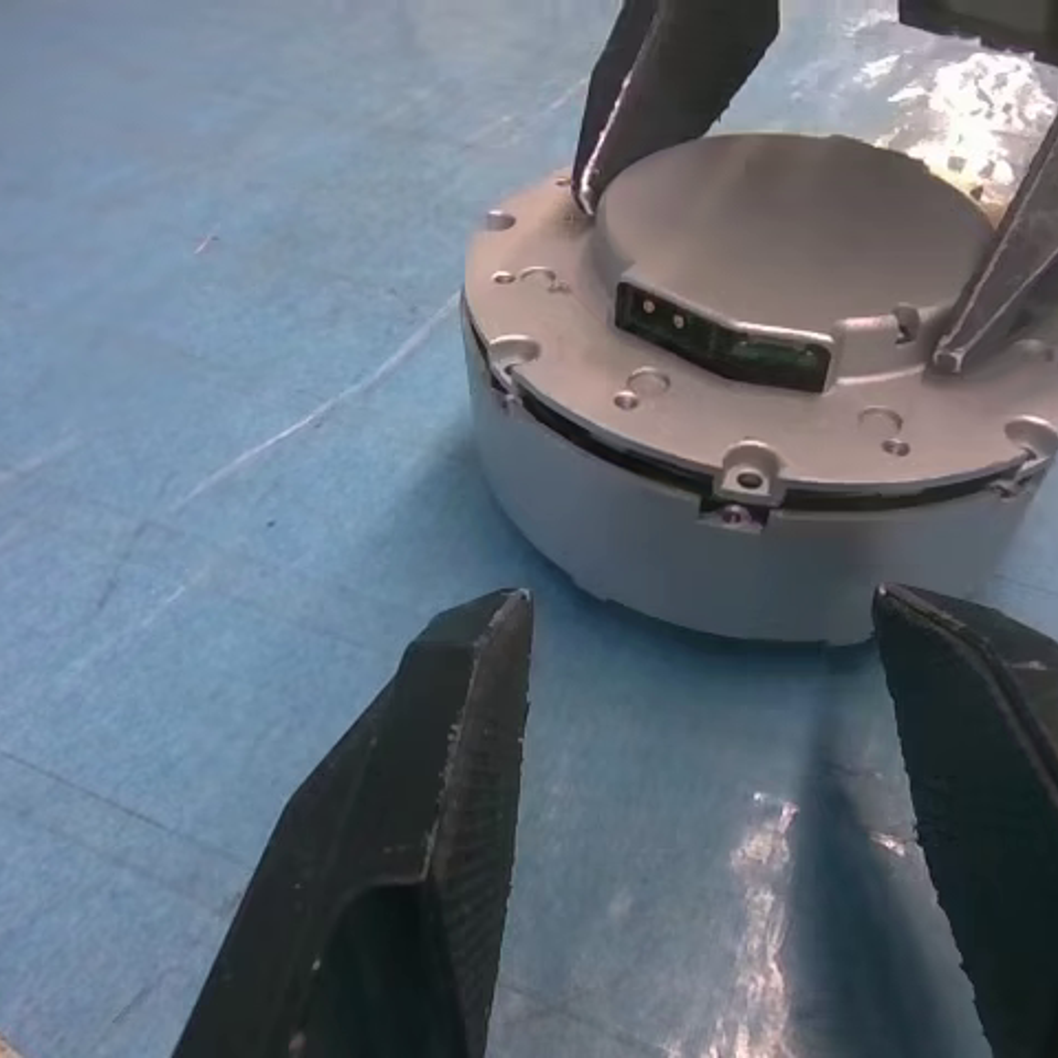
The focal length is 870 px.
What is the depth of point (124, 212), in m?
0.210
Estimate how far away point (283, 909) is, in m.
0.061
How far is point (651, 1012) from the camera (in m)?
0.091
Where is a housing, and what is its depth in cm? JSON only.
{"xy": [759, 543], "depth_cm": 10.1}
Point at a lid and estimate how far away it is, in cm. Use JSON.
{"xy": [803, 208], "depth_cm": 11.7}
